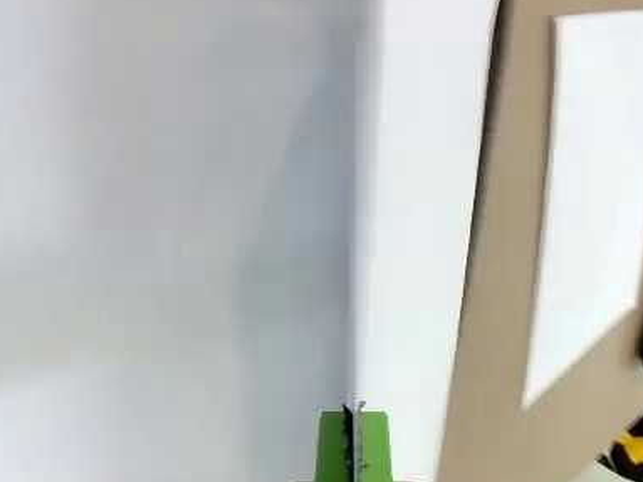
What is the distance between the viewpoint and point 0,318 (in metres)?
0.170

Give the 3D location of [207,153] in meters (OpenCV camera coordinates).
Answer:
(-0.039, -0.030, 0.202)

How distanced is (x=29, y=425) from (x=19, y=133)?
0.098 meters

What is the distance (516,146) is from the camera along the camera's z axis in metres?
0.337

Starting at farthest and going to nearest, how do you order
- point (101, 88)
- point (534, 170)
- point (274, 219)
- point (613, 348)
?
point (613, 348) > point (534, 170) > point (274, 219) > point (101, 88)

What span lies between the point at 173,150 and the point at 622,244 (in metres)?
0.451

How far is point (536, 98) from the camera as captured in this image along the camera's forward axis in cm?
33.8

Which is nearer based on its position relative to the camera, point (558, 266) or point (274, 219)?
point (274, 219)

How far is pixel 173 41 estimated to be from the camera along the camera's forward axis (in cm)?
18.4

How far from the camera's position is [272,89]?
21.2 centimetres

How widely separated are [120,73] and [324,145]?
88 mm

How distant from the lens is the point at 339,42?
0.740ft

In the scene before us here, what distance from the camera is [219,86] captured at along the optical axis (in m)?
0.198

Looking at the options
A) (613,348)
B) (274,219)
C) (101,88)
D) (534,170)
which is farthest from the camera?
(613,348)

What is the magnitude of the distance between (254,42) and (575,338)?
40.9 centimetres

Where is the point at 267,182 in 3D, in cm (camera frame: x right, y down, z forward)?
(-2.0, -2.2, 22.3)

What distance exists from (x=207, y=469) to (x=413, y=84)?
18.7 centimetres

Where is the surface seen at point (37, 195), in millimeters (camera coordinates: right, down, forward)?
(-86, -15, 169)

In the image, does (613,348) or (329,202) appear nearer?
(329,202)

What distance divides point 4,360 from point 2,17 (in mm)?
105

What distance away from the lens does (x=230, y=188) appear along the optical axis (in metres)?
0.213

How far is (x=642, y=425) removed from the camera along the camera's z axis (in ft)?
8.071
